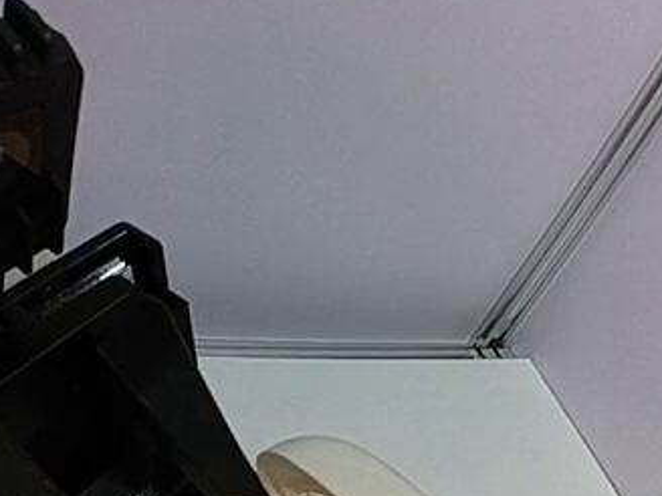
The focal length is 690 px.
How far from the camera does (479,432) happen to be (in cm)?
70.5

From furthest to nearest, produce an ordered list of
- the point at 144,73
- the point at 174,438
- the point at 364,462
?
the point at 144,73, the point at 174,438, the point at 364,462

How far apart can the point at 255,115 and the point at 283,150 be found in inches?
1.89

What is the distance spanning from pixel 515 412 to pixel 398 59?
421 millimetres

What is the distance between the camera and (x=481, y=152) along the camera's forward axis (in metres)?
0.69

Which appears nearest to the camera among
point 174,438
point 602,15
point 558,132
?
point 174,438

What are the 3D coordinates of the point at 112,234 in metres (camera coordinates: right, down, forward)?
(-0.058, -0.004, 0.175)

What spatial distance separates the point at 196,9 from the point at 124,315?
0.40 metres

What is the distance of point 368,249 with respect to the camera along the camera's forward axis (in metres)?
0.73

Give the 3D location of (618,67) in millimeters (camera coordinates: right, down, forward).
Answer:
(304, -195, 674)

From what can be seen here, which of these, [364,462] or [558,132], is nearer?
[364,462]

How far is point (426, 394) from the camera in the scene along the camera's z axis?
2.370ft

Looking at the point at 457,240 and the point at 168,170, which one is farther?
the point at 457,240

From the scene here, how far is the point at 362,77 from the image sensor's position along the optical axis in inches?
23.13

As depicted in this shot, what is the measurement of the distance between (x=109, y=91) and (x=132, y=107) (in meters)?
0.02

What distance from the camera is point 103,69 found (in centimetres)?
49.9

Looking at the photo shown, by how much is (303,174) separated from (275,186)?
0.03 m

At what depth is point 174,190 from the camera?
1.955ft

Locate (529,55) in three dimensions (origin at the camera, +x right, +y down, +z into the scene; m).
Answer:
(0.190, -0.188, 0.629)

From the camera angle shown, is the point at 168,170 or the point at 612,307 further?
the point at 612,307

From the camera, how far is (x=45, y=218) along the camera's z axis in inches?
4.64

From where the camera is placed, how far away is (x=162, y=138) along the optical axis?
559mm

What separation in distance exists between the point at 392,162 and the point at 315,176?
0.255 feet
